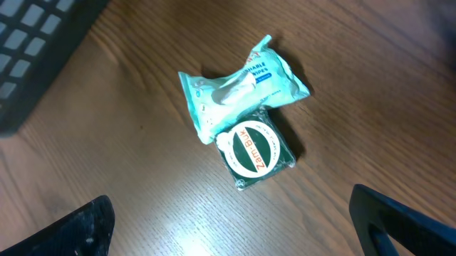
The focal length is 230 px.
> Tell me the sideways distance I'd have to cover to line up with the teal packet seen at (265, 84). In cm, please. Roughly is fine.
4 centimeters to the right
> Given the wrist camera frame, should the end effector be moved up or down to point directly at the teal packet seen at (265, 84)?
up
> How far must the end effector move forward until its tips are level with the teal packet seen at (265, 84), in cm? Roughly is fine.
14 centimeters
